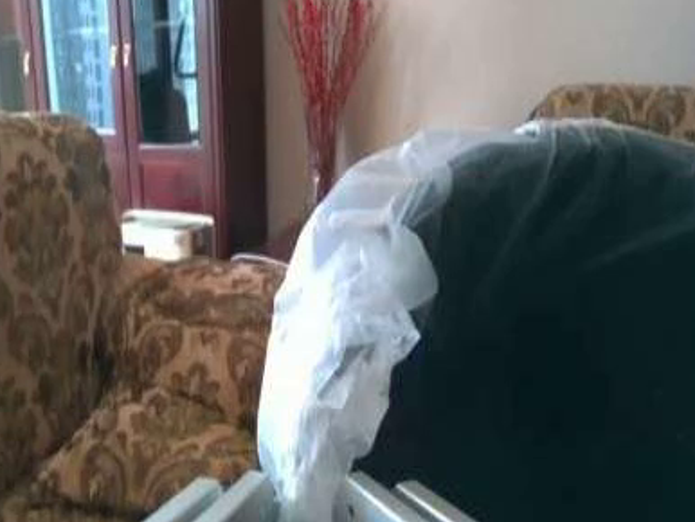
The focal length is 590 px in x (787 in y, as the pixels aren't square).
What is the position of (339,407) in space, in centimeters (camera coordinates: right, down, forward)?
(-0.3, 3.1, 16.5)

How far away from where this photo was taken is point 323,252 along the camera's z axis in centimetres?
18.9

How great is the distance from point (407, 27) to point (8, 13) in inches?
73.48

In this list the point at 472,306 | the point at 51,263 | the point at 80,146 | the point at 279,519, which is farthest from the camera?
the point at 80,146

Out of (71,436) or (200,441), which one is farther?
(71,436)

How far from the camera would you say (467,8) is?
235.1 cm

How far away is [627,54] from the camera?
87.91 inches

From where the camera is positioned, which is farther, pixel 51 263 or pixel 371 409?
pixel 51 263

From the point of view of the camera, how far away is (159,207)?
2425 mm

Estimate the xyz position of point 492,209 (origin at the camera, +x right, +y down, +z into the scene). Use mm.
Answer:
(52, -14, 226)

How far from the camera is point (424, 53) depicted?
7.944ft

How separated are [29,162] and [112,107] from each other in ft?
4.550

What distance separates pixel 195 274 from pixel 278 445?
47.20 inches

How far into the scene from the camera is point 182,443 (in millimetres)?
998

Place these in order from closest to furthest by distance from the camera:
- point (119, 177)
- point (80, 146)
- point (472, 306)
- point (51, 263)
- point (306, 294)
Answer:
1. point (306, 294)
2. point (472, 306)
3. point (51, 263)
4. point (80, 146)
5. point (119, 177)

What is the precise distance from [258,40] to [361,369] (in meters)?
2.529

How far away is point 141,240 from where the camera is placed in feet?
6.678

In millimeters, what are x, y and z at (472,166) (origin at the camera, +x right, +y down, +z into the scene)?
(44, -26, 220)

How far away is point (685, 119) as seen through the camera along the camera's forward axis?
1.956 m

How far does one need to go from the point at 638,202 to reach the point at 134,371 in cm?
109.9

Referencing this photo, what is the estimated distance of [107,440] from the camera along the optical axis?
102.3 cm

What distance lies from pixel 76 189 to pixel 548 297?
48.04 inches
